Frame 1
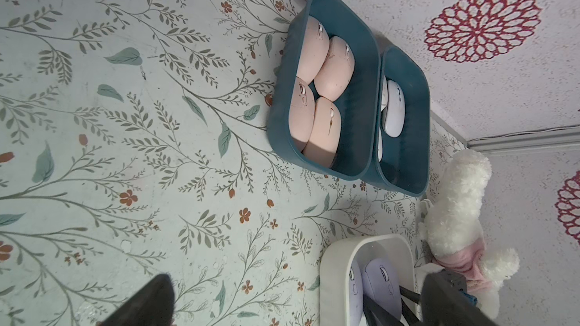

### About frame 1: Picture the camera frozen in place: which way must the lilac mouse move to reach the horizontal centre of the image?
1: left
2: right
1

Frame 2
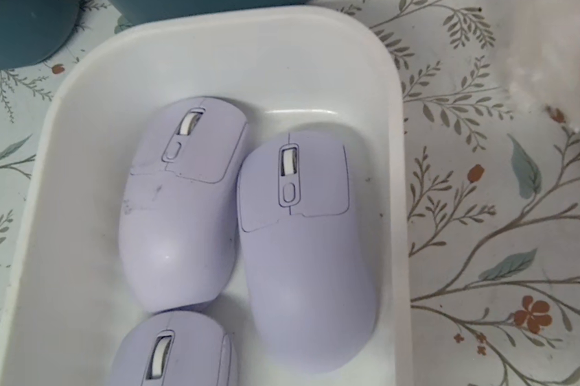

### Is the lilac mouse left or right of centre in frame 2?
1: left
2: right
1

